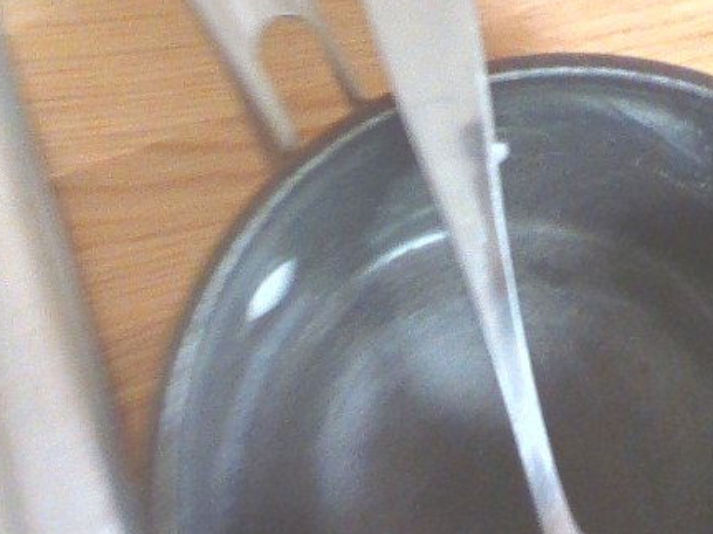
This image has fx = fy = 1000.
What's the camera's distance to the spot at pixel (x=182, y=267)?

approx. 26.6 cm

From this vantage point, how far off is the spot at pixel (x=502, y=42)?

approx. 27.0 cm

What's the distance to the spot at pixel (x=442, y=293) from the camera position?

approx. 25.7 cm

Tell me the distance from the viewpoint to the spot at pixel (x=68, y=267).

approx. 26.5 cm

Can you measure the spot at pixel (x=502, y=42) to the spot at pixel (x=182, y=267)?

approx. 10.5 cm

